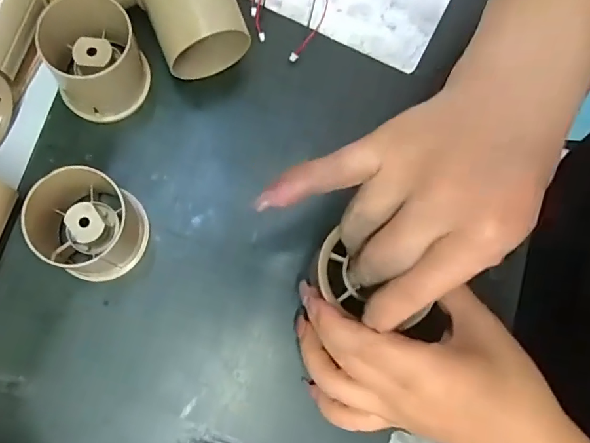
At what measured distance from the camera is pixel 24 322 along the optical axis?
0.250 m

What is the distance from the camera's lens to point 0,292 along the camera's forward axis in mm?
251

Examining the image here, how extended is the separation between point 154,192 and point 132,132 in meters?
0.041

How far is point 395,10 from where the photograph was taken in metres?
0.316

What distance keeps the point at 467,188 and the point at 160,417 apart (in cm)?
19.4

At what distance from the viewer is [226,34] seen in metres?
0.253

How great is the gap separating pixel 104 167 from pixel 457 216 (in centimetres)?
20.2

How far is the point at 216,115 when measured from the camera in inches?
11.78

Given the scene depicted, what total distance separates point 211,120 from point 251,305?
119 mm

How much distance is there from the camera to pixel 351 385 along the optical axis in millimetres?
226

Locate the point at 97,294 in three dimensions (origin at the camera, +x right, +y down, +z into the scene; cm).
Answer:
(-11.3, 4.2, 25.8)

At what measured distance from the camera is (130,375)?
0.252 metres

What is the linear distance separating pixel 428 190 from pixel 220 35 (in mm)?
147

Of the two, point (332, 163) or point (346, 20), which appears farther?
point (346, 20)

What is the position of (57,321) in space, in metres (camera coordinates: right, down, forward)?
(-0.135, 0.057, 0.253)

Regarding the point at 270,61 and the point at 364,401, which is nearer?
the point at 364,401

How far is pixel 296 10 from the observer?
0.305 meters

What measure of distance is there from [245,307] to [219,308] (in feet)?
0.050

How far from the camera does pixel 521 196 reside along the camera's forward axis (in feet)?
0.564

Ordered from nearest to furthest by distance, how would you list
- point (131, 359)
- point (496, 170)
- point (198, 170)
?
point (496, 170) → point (131, 359) → point (198, 170)

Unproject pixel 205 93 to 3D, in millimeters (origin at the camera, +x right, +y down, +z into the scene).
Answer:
(-58, -82, 296)

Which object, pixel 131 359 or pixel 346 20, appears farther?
pixel 346 20

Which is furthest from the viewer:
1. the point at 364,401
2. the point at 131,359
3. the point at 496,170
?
the point at 131,359
